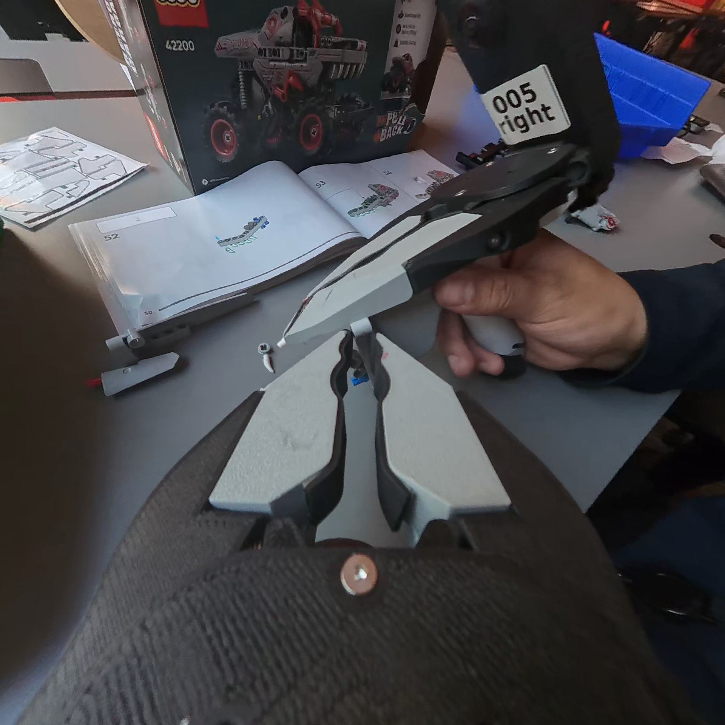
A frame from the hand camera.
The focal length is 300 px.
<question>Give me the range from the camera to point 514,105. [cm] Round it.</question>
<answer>15 centimeters.</answer>
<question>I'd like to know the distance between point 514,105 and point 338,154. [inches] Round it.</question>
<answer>It's about 9 inches.</answer>
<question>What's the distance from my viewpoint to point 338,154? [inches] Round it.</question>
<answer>I'd estimate 13 inches.</answer>
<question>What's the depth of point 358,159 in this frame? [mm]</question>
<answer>Around 351 millimeters.</answer>
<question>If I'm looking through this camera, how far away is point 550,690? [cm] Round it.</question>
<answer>4 centimeters, roughly.</answer>
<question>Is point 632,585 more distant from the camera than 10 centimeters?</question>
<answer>yep</answer>
